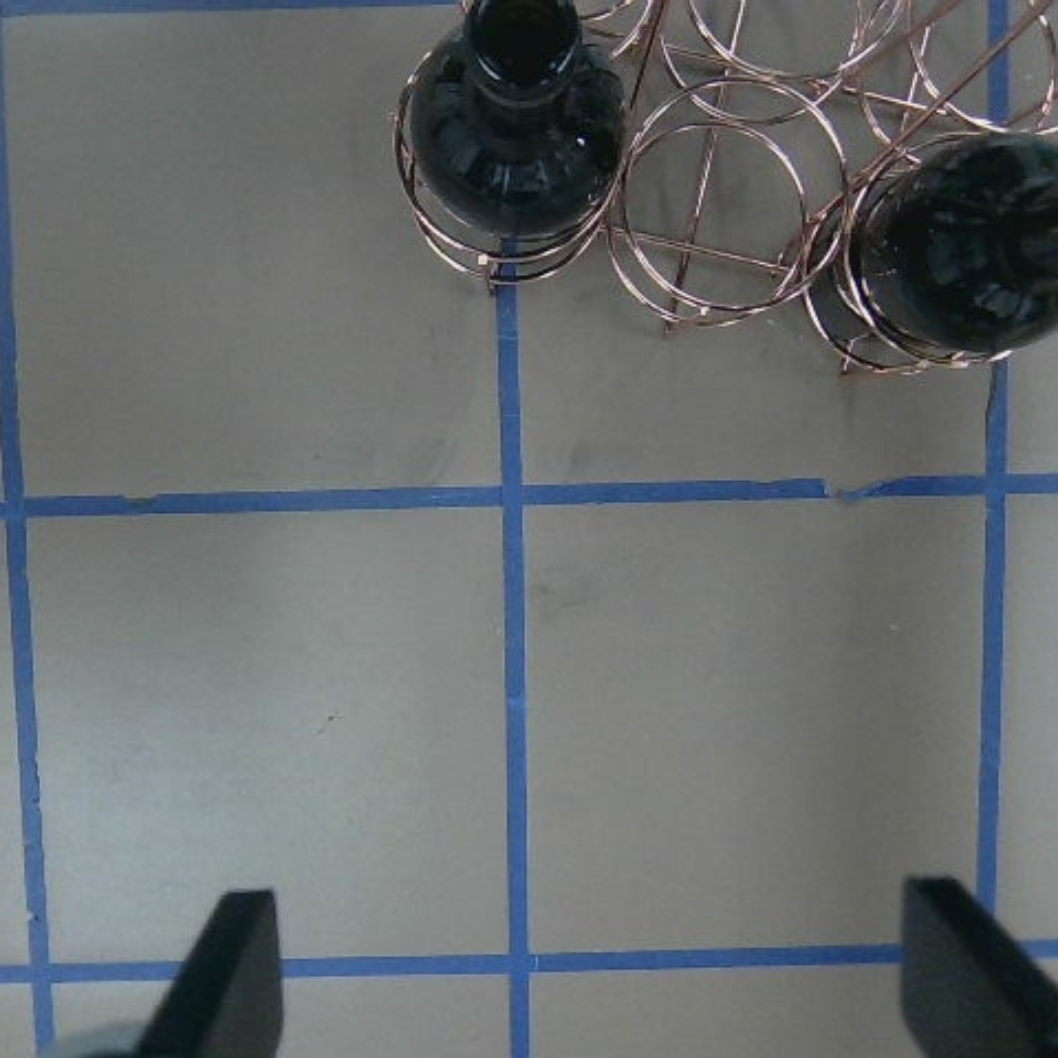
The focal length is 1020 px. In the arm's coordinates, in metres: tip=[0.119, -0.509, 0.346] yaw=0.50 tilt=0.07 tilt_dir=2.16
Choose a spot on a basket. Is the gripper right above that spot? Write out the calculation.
Basket: pixel (724, 199)
Where the gripper would land: (538, 628)
Offset right in the image ~ 0.091 m
Offset up in the image ~ 0.206 m
Image right, in the arm's axes = (cos(yaw), sin(yaw)) = (cos(0.50), sin(0.50)) = (0.878, 0.479)
Image up, in the arm's axes = (-sin(yaw), cos(yaw)) = (-0.479, 0.878)
Move = offset right * image right + offset up * image up = 0.091 * (0.878, 0.479) + 0.206 * (-0.479, 0.878) = (-0.019, 0.224) m
Target = tip + move = (0.119, -0.509) + (-0.019, 0.224) = (0.100, -0.285) m
Distance to move = sqrt((-0.019)**2 + 0.224**2) = 0.225 m
Lined up (within 0.02 m)? 0.225 >= 0.02, so no
